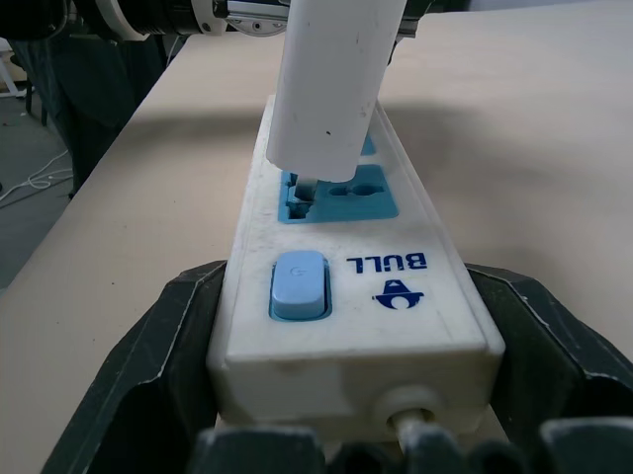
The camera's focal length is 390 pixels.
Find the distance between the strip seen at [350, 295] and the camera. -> 77 mm.
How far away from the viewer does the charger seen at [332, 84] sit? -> 74 mm.
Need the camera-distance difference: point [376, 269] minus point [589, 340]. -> 21 mm.
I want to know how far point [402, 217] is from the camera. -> 96 mm.
